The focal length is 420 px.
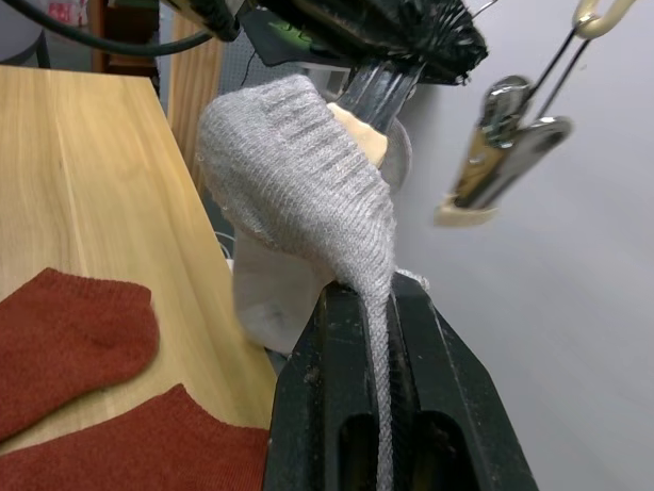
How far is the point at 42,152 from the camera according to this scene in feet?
1.148

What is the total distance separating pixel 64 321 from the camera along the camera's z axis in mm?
242

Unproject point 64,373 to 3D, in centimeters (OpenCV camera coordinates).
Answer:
(-14.1, 6.9, 22.5)

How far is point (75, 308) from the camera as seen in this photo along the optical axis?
0.248 meters

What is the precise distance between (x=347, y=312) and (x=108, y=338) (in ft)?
0.732

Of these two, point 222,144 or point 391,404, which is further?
point 222,144

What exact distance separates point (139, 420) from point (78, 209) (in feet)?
0.584

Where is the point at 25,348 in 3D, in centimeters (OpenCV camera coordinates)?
(-16.4, 5.6, 22.7)

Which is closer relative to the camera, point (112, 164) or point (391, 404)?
point (391, 404)

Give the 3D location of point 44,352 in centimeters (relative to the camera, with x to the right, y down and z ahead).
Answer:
(-15.5, 5.8, 22.8)

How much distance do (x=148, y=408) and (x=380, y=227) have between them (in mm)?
204

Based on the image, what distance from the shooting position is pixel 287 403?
2.43 inches

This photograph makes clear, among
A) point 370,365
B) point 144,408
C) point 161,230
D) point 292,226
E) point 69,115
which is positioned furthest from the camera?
point 69,115

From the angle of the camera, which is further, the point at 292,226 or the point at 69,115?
the point at 69,115

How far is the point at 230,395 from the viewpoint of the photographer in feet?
0.836

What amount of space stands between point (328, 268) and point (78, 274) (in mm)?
260

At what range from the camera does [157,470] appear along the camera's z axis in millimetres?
208

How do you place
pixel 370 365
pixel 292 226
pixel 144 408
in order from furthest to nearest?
pixel 144 408, pixel 292 226, pixel 370 365

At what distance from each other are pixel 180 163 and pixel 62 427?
0.820ft

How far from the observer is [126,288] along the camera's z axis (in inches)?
10.29

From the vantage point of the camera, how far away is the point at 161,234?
0.327 meters

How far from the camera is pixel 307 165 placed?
0.278 feet

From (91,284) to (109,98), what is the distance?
263mm
